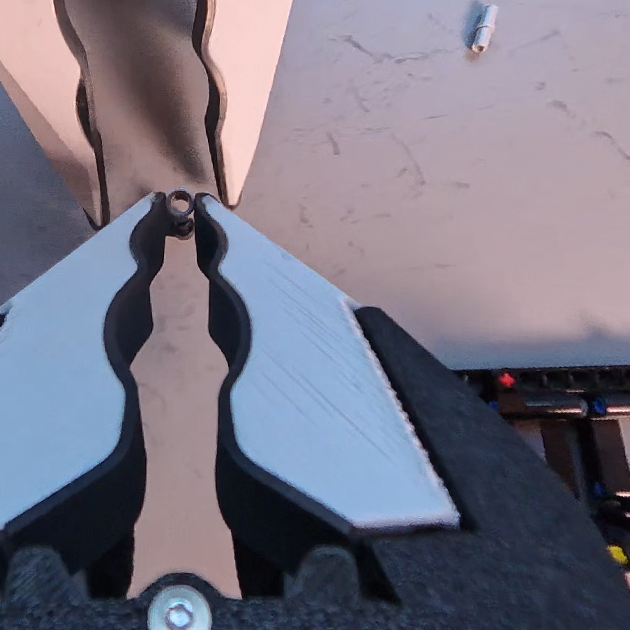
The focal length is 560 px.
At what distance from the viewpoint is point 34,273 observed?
168 millimetres

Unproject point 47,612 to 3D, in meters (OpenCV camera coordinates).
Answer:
(-0.025, 0.027, 0.050)

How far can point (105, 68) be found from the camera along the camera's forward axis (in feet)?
0.578

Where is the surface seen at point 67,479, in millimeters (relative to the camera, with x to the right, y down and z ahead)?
(-31, 20, 65)

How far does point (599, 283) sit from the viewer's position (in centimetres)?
21.2

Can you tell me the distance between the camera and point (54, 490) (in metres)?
0.064

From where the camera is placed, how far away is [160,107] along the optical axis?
0.180 meters

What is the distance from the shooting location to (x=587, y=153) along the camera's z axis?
0.215m

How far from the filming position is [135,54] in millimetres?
179

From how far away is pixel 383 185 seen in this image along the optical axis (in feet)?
0.648

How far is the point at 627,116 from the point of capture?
0.718ft

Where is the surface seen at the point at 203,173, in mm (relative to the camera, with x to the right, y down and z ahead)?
(-40, -49, 183)
